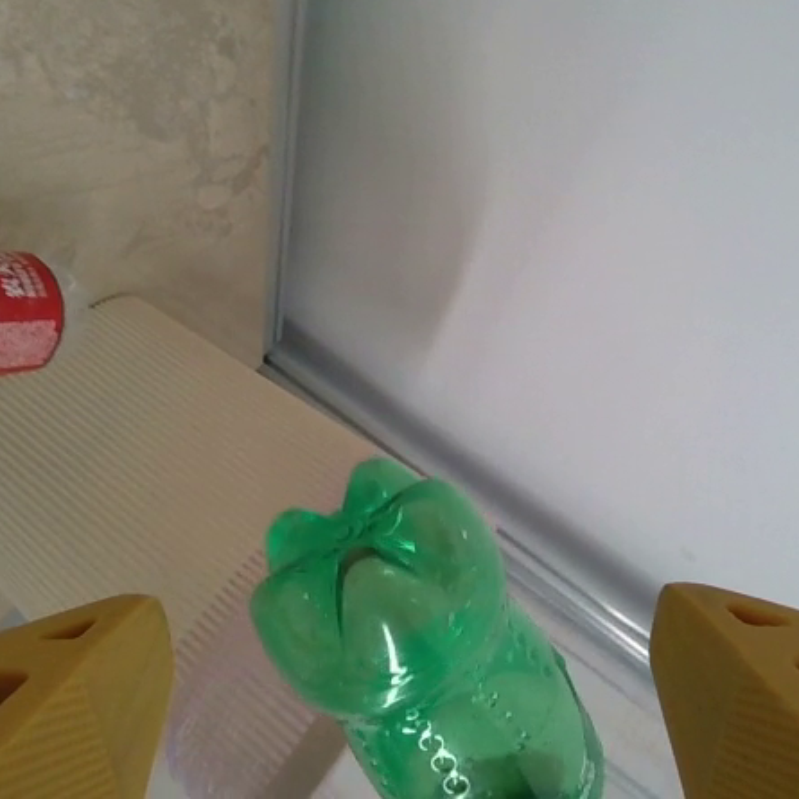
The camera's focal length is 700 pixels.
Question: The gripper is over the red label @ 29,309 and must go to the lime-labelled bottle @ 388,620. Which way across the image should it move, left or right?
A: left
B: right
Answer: B

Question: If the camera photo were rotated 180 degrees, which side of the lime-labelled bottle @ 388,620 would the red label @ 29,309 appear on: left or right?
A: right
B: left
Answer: A

